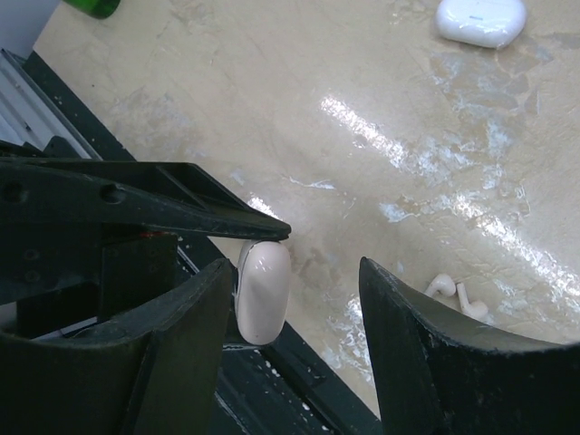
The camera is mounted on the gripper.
- Side offset from my fingertips to the white charging case near (484,23) (inches)?
- Right: 5.8 inches.
- Left or right of the gripper: the white earbud near (476,310)?
- Right.
- How far away along the pointing direction is the white earbud near (476,310) from the gripper fingertips (inches)?
- 1.6 inches.
- If the end effector travels 4 inches straight along where it's pointed, does it stop short of the white charging case near (484,23)? True or false?
- True.
